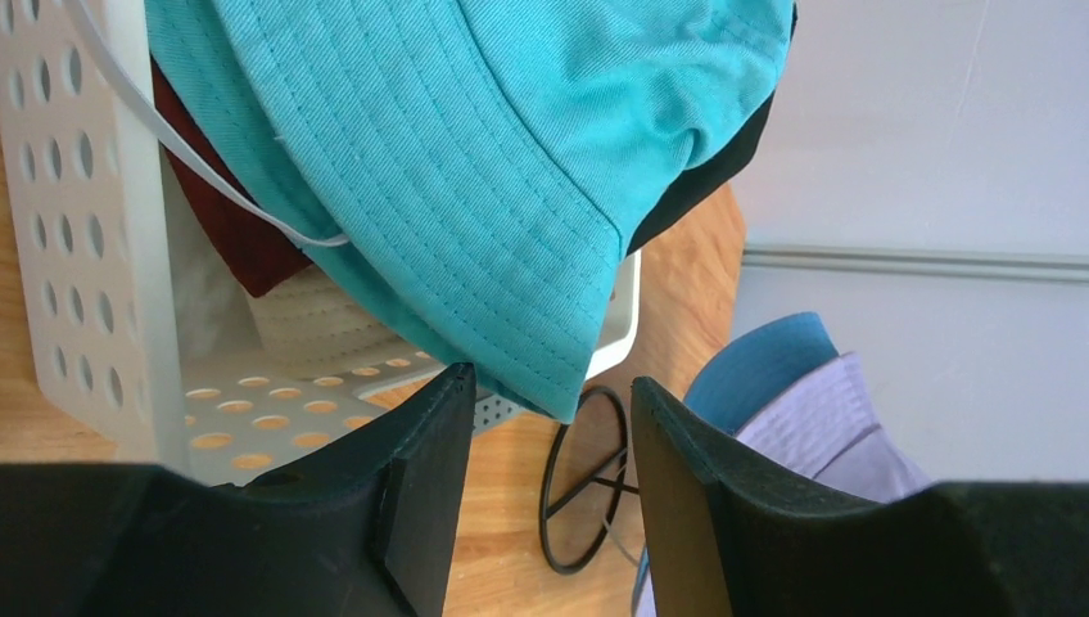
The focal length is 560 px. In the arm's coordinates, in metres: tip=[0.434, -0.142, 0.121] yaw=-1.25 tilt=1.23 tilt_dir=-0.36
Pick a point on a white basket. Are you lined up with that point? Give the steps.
White basket: at (69, 118)
Going straight down, the gripper lands at: (406, 365)
Offset right in the image ≈ -0.087 m
Offset up in the image ≈ 0.053 m
Image right, in the arm's axes = (cos(yaw), sin(yaw)) = (cos(-1.25), sin(-1.25)) = (0.315, -0.949)
Image up, in the arm's axes = (-sin(yaw), cos(yaw)) = (0.949, 0.315)
Move = offset right × image right + offset up × image up = -0.087 × (0.315, -0.949) + 0.053 × (0.949, 0.315) = (0.023, 0.099) m
New position = tip + move = (0.434, -0.142) + (0.023, 0.099) = (0.457, -0.043) m
Length of the move = √(0.023² + 0.099²) = 0.102 m
Lined up (within 0.02 m)? 0.102 ≥ 0.02, so no
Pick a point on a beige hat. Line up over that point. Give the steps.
Beige hat: at (322, 337)
Going straight down, the gripper lands at: (406, 365)
Offset right in the image ≈ -0.017 m
Offset up in the image ≈ 0.009 m
Image right, in the arm's axes = (cos(yaw), sin(yaw)) = (cos(-1.25), sin(-1.25)) = (0.315, -0.949)
Image up, in the arm's axes = (-sin(yaw), cos(yaw)) = (0.949, 0.315)
Move = offset right × image right + offset up × image up = -0.017 × (0.315, -0.949) + 0.009 × (0.949, 0.315) = (0.003, 0.019) m
New position = tip + move = (0.434, -0.142) + (0.003, 0.019) = (0.437, -0.123) m
Length of the move = √(0.003² + 0.019²) = 0.019 m
Lined up before moving (within 0.02 m)? 0.019 < 0.02, so yes
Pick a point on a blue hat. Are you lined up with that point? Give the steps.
Blue hat: at (493, 125)
Going straight down, the gripper lands at: (406, 365)
Offset right in the image ≈ -0.021 m (measured parallel to the ground, though from here the point appears right of the landing spot)
Offset up in the image ≈ 0.064 m
Image right, in the arm's axes = (cos(yaw), sin(yaw)) = (cos(-1.25), sin(-1.25)) = (0.315, -0.949)
Image up, in the arm's axes = (-sin(yaw), cos(yaw)) = (0.949, 0.315)
Move = offset right × image right + offset up × image up = -0.021 × (0.315, -0.949) + 0.064 × (0.949, 0.315) = (0.054, 0.040) m
New position = tip + move = (0.434, -0.142) + (0.054, 0.040) = (0.488, -0.102) m
Length of the move = √(0.054² + 0.040²) = 0.067 m
Lined up (within 0.02 m)? 0.067 ≥ 0.02, so no
